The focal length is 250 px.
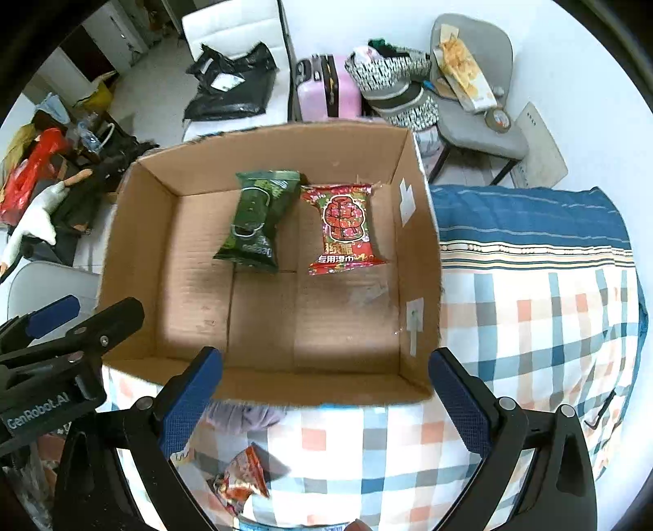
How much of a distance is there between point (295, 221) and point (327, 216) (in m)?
0.055

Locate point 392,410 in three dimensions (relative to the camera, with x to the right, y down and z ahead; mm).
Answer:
(79, 155, 256)

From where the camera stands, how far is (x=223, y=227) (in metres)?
0.314

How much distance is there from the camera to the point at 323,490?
9.28 inches

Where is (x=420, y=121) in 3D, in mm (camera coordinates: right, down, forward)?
(347, -561, 731)

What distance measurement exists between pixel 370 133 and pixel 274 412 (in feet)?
1.035

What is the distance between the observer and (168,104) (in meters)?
1.448

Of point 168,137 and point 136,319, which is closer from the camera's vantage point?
point 136,319

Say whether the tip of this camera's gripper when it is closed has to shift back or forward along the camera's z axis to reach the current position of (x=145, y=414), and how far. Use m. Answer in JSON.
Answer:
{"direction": "back", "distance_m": 0.073}

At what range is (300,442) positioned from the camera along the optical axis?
0.833 ft

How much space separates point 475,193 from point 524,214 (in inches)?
3.68

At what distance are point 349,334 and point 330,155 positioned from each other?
0.205m

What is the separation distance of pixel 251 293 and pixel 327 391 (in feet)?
0.504

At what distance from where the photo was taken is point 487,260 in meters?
0.284

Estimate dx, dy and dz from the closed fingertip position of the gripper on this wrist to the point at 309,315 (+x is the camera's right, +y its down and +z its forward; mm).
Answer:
(-18, 6, 156)

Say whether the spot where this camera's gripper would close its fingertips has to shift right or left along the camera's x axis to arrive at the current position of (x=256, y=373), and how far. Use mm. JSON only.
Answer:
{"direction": "left", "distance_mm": 77}

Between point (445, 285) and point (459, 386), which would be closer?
point (459, 386)

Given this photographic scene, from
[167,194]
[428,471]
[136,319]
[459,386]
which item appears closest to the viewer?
[459,386]

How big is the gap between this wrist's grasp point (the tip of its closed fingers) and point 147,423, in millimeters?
94

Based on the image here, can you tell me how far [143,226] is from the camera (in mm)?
266

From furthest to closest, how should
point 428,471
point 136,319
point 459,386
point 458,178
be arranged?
point 458,178 > point 428,471 > point 136,319 > point 459,386

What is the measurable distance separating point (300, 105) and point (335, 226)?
2.562 ft

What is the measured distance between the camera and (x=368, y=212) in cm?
30.5

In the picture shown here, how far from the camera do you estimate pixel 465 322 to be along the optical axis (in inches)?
10.66

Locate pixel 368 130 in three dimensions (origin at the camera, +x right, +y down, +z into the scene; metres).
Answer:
(0.045, -0.150, 0.224)

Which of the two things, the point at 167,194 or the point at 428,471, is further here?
the point at 167,194

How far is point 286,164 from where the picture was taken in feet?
0.919
